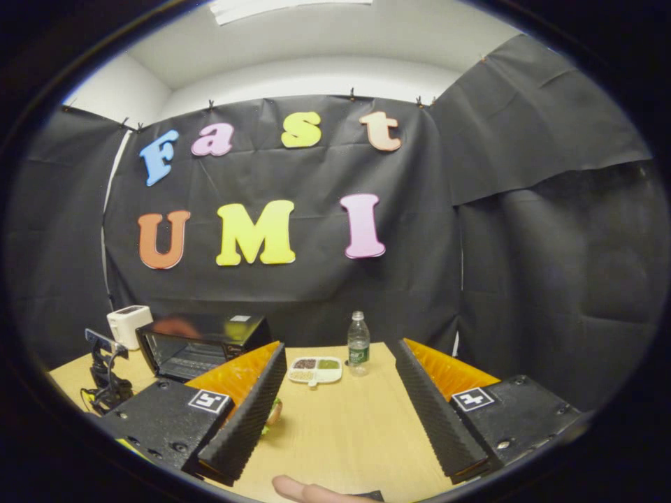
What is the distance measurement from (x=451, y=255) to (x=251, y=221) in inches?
32.96

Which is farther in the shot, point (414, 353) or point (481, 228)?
point (481, 228)

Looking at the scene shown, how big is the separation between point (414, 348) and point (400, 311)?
0.78 meters

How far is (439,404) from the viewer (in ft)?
0.20

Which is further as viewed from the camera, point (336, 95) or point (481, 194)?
point (336, 95)

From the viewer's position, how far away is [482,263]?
0.71 metres

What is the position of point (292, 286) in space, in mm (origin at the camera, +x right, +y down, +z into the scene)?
(-164, 150, 838)

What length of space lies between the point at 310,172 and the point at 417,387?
2.990ft

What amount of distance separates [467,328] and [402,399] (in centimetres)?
53.4

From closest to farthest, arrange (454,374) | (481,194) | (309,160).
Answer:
(454,374) → (481,194) → (309,160)

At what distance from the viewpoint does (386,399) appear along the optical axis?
419 millimetres

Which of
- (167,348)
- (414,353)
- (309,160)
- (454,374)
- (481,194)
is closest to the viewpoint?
(454,374)

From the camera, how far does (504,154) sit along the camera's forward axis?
0.51m

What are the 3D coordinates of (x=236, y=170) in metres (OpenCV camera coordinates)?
(-0.425, -0.398, 0.847)

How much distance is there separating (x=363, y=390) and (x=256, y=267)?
2.048 feet

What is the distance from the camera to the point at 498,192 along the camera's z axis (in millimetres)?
589

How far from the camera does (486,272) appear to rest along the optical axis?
68.7cm

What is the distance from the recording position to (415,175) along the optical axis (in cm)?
87.4

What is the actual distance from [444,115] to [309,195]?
0.79 meters

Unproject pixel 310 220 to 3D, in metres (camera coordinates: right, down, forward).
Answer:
(-0.095, -0.136, 0.857)

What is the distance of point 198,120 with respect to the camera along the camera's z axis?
32.39 inches

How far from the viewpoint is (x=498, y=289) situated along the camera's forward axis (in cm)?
61.4

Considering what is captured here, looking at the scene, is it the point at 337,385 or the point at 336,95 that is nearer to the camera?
the point at 337,385
